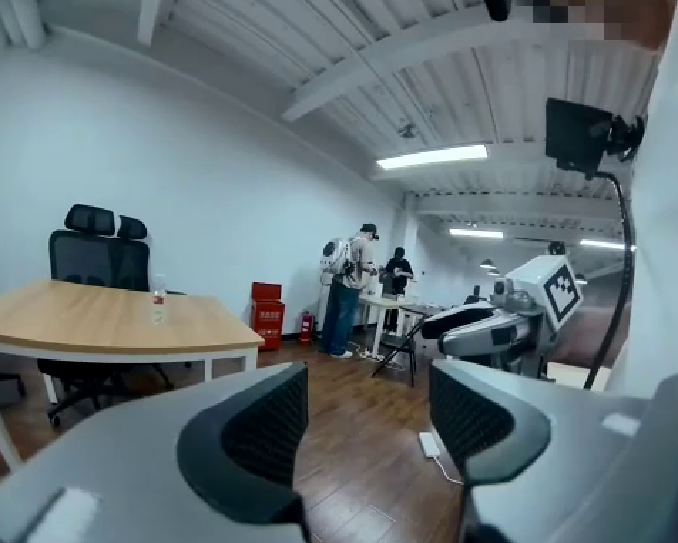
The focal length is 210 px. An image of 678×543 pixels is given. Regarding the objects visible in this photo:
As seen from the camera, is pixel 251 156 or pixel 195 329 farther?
pixel 251 156

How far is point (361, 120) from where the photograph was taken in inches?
68.91

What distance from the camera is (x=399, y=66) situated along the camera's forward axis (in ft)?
3.015

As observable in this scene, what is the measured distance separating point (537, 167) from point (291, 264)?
2.767 metres

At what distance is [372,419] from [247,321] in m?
1.346

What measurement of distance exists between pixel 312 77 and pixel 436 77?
3.062 feet

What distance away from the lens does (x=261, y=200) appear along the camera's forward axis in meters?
1.813

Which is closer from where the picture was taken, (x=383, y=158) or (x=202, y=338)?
(x=202, y=338)

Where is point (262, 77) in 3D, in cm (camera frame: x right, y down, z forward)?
(-69.8, -157.6, 139.5)

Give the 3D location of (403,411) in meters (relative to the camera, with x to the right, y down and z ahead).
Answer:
(0.415, 0.975, 1.294)

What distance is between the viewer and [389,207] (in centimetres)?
293.2

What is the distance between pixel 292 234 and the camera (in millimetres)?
2080

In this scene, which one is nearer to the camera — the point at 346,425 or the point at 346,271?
the point at 346,425

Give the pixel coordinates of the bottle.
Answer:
[160,309]

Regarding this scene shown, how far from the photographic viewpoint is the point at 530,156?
1.248 meters

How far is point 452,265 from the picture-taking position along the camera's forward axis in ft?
12.058

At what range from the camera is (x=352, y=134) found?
2007 millimetres

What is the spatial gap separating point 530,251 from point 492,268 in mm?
784
